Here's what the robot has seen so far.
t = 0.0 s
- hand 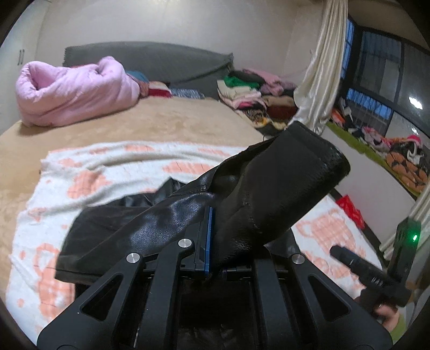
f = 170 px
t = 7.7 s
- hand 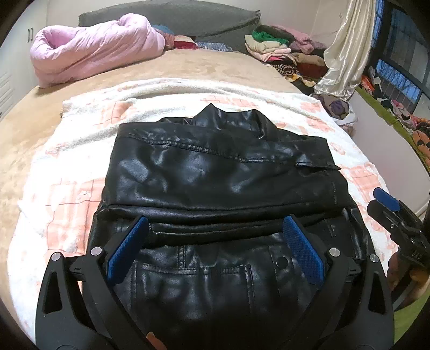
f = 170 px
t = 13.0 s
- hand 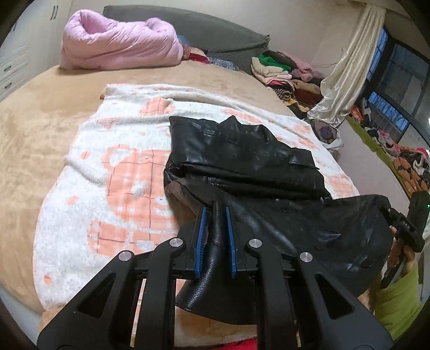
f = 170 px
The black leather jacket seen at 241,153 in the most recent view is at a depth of 1.2 ft.
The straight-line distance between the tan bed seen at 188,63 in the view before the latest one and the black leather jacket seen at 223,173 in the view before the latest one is 2.7 ft.
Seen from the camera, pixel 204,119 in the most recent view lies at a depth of 1.5 ft.
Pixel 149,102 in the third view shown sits 1.5 ft from the camera.
